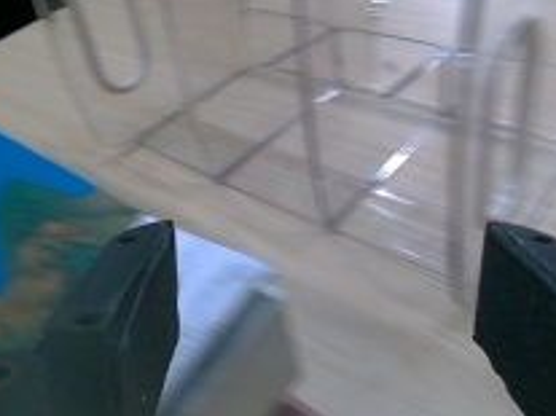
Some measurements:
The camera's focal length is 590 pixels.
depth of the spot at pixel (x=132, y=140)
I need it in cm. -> The spot at pixel (x=132, y=140) sits about 38.7 centimetres away.
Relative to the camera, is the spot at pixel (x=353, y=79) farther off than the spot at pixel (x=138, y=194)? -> Yes.
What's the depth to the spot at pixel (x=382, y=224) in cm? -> I'd say 29.0 centimetres.
